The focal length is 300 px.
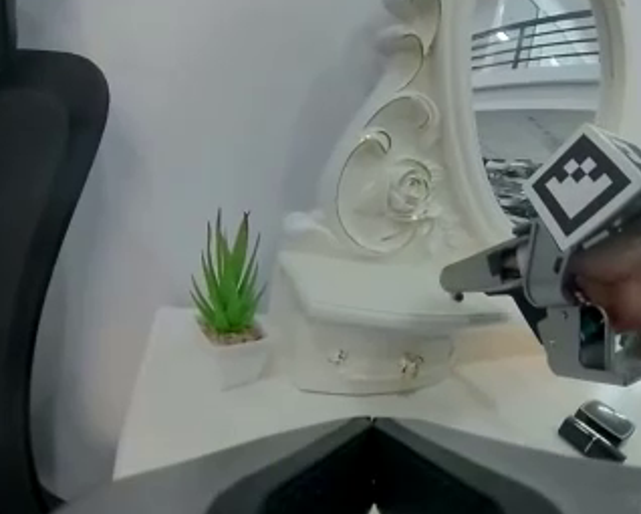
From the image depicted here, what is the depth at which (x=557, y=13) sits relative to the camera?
258.3 centimetres

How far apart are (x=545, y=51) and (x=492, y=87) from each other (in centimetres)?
89.3

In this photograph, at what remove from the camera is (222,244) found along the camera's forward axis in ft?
0.739

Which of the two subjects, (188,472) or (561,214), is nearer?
(188,472)

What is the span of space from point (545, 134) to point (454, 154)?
4.179m

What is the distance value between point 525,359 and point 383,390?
0.291m

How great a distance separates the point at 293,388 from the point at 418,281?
0.183 m

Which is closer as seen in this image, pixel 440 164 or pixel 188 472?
pixel 188 472

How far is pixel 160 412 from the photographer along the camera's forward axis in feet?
0.625

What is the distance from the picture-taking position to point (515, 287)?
0.202 meters

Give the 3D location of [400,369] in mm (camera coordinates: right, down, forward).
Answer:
(66, 97, 241)

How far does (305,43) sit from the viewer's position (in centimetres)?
33.1

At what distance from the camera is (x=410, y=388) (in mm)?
269

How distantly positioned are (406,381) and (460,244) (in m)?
0.223

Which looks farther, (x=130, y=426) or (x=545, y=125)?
(x=545, y=125)

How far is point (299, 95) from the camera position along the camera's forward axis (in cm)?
34.8

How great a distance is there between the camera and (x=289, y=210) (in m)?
0.377

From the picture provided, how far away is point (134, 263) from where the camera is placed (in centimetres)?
34.7

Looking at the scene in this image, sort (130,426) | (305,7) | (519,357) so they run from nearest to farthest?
(130,426) < (305,7) < (519,357)

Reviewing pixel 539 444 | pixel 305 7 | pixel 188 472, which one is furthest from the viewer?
pixel 305 7

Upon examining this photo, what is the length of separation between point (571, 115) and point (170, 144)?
3971 mm

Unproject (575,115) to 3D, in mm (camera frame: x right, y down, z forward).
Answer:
(2772, -1627, 2502)

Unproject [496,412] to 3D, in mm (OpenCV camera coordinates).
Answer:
(178, 162, 259)
